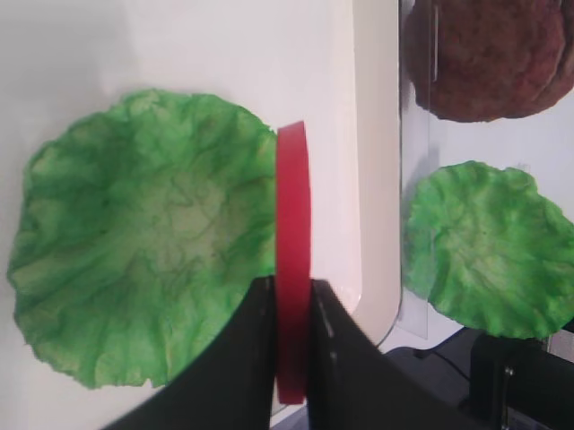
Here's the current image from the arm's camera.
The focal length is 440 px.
Along the optical axis, what's the offset from the spot at pixel 238,64 to the spot at pixel 533,288? 6.8 cm
I want the one farther from the camera, the spot at pixel 466,376 or the spot at pixel 349,184. the spot at pixel 466,376
Tell me: the spot at pixel 100,17 or the spot at pixel 379,183, which is nearer the camera? the spot at pixel 100,17
How far apart are the spot at pixel 100,17 and the spot at pixel 47,333 in real space, point to point? 11.4 cm
